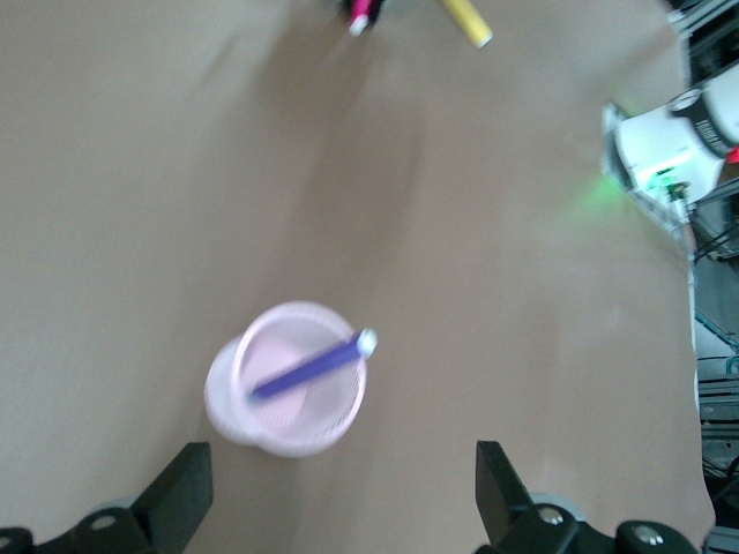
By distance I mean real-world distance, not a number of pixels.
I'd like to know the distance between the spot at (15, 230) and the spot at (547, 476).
Just about 21.9 inches.
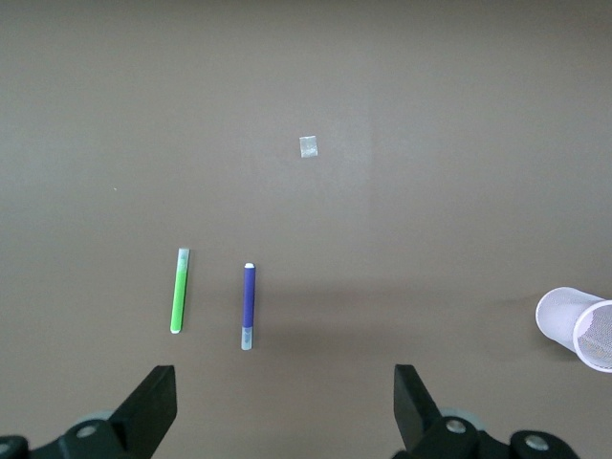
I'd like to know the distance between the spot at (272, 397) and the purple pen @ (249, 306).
Just about 5.9 inches.
